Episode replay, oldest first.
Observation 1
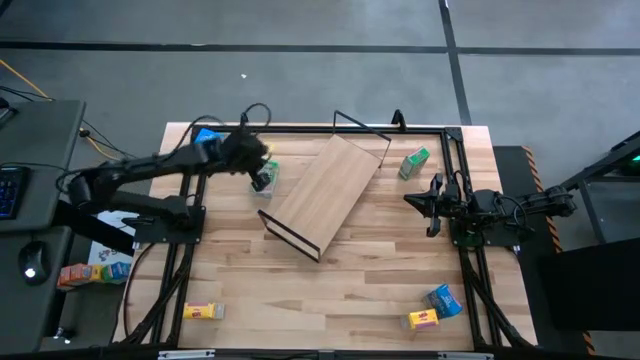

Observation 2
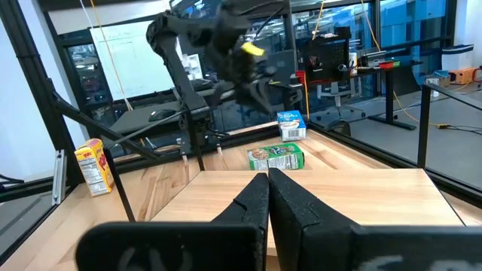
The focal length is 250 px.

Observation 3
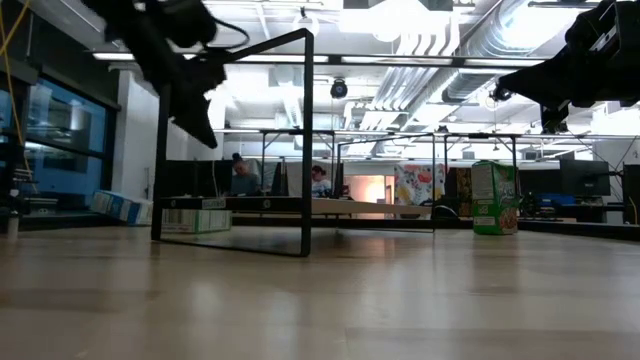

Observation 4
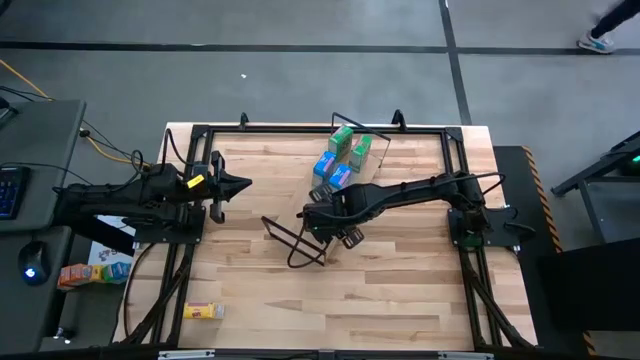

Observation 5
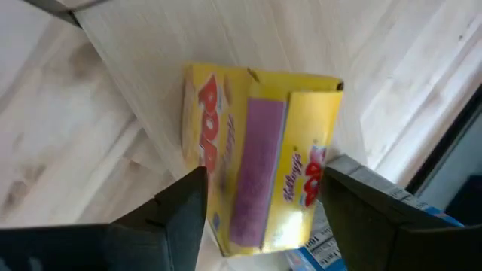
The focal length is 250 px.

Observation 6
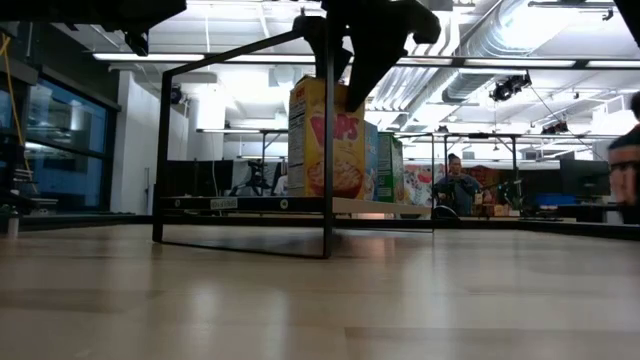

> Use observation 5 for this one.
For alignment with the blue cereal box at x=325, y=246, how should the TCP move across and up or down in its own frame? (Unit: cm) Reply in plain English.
In its own frame, the gripper should go toward the blue cereal box at x=325, y=246 by 4.9 cm right and 7.7 cm down.
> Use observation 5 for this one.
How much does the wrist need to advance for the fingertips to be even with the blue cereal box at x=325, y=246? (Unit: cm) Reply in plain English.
Along the gripper's pointing direction, the blue cereal box at x=325, y=246 lies ahead of the fingertips by 3.9 cm.
